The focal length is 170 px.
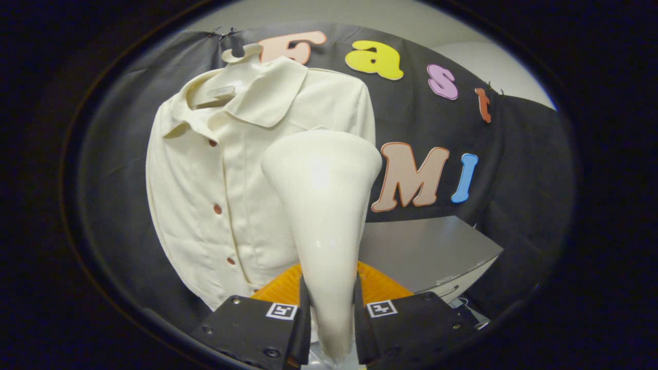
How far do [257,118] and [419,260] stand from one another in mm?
441

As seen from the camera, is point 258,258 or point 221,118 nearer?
point 221,118

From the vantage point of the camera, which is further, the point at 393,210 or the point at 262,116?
the point at 393,210

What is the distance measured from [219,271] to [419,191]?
28.39 inches

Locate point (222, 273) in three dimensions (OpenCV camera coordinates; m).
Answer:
(-0.188, 0.158, 0.207)

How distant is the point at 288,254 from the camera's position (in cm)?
20.9

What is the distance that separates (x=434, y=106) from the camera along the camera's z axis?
0.51m

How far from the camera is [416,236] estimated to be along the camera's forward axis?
0.44 meters

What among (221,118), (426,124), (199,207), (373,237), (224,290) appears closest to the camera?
(221,118)

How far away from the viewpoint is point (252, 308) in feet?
0.19

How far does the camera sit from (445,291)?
0.26 m

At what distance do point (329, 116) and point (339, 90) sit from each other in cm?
5.0

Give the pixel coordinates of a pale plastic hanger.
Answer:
[218,92]

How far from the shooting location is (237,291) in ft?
0.69

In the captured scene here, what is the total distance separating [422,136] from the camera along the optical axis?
21.77 inches

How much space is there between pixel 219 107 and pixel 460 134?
2.846 ft

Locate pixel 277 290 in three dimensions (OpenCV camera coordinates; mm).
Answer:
(-36, 73, 86)

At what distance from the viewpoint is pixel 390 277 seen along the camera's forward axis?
11.29 inches
